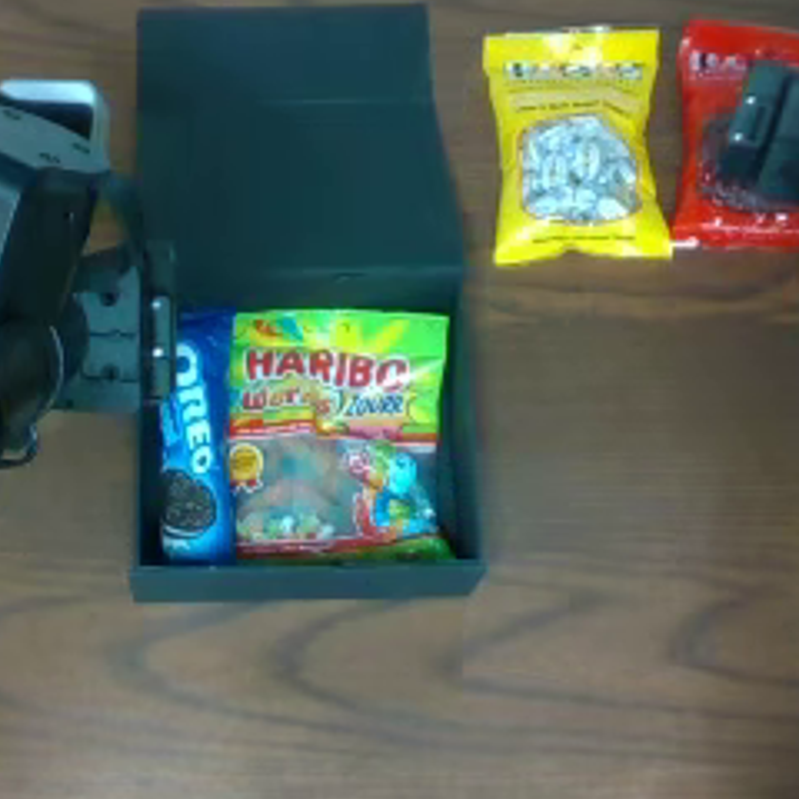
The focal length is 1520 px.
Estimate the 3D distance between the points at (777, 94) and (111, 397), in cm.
44.2
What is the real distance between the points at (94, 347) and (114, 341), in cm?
0.9
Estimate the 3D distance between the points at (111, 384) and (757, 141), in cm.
43.4
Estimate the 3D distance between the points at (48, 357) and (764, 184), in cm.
46.4
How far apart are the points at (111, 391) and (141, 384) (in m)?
0.01
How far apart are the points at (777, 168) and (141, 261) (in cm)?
41.2
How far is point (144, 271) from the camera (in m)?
0.59
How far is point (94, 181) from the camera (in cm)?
49.0
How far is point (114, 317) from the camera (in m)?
0.60
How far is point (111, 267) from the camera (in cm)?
59.4
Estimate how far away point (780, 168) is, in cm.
82.8
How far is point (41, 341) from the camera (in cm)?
55.2
